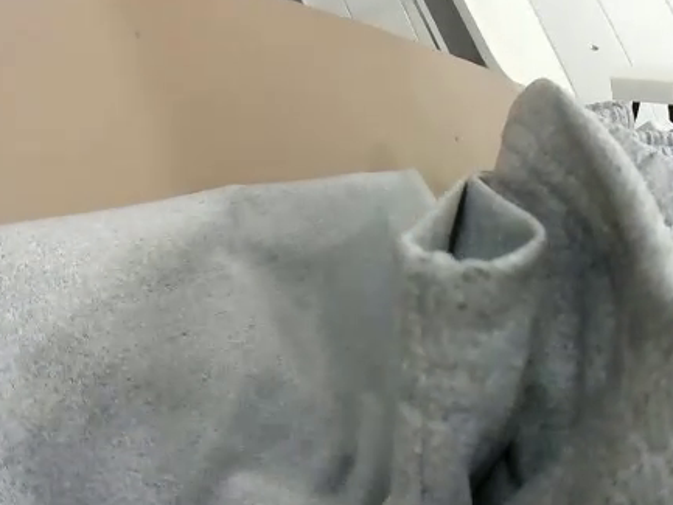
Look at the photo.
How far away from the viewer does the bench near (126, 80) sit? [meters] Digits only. 0.203
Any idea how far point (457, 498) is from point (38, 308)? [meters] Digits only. 0.128
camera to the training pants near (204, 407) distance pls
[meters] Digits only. 0.180
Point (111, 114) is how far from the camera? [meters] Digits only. 0.193
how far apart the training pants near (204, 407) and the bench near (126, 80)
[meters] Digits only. 0.127
